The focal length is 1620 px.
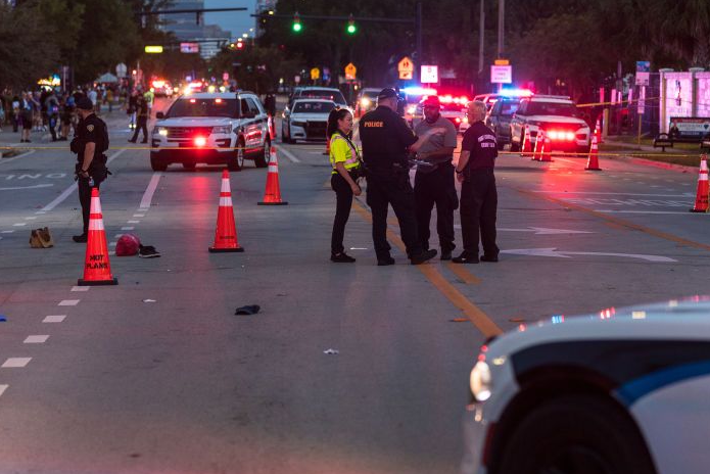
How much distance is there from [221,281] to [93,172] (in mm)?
4631

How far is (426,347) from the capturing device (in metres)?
11.5

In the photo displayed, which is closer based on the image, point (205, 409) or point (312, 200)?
point (205, 409)

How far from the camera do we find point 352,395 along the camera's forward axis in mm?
9717

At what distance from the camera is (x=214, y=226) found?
2250 cm

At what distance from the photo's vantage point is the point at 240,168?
125 ft

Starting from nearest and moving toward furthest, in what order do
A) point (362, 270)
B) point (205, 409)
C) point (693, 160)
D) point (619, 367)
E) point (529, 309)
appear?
point (619, 367) → point (205, 409) → point (529, 309) → point (362, 270) → point (693, 160)

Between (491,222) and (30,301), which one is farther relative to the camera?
(491,222)

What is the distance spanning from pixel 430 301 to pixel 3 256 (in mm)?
6503

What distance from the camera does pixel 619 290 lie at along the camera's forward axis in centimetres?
1453

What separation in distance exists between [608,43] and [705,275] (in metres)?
62.0

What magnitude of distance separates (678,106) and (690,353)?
53356mm

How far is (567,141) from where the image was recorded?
44921mm

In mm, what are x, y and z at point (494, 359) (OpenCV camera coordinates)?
(487, 425, 5634)

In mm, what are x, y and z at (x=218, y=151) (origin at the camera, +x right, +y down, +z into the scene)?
(-3101, -1933, 36960)

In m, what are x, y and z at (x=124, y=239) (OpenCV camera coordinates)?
(-2.63, 0.03, 18.59)

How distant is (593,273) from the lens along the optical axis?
16119 millimetres

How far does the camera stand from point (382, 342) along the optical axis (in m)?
11.8

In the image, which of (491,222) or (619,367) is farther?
(491,222)

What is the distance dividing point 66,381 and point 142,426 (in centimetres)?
162

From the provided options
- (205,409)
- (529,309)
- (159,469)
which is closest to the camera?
(159,469)

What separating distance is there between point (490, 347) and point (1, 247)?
14902 millimetres

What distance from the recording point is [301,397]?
9.69 metres
